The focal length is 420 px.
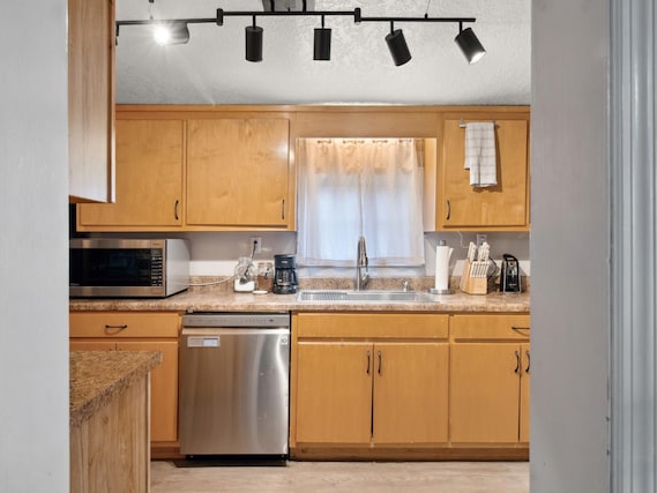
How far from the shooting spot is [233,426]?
2318 mm

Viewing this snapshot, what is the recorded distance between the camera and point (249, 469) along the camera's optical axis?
2327mm

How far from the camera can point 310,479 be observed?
2.26 m

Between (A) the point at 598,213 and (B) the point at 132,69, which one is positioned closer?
(A) the point at 598,213

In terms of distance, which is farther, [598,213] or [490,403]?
[490,403]

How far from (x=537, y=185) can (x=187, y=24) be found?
6.41 ft

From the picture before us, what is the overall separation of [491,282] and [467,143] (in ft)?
3.20

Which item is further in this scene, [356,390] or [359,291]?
[359,291]

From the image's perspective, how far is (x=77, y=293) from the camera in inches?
96.6

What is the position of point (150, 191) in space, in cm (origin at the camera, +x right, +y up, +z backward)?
(-116, 36, -269)

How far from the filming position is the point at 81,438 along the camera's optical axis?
3.03ft

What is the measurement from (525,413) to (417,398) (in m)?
0.61

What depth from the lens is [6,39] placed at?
1.62ft

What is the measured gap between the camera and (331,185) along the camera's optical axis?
3021 millimetres

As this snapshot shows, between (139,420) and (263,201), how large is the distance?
5.58 feet

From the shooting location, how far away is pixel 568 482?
0.61 m

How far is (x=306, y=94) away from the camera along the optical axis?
2784mm

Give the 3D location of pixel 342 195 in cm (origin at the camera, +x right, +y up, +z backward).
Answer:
(10, 37, -303)

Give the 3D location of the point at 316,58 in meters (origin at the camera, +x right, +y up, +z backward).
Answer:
(-0.06, 0.88, -1.97)

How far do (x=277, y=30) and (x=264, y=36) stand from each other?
0.09 metres

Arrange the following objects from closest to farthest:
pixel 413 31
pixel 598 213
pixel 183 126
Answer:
1. pixel 598 213
2. pixel 413 31
3. pixel 183 126

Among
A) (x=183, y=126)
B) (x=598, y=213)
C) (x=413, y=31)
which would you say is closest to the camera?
(x=598, y=213)

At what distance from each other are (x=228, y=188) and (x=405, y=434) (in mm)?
1842
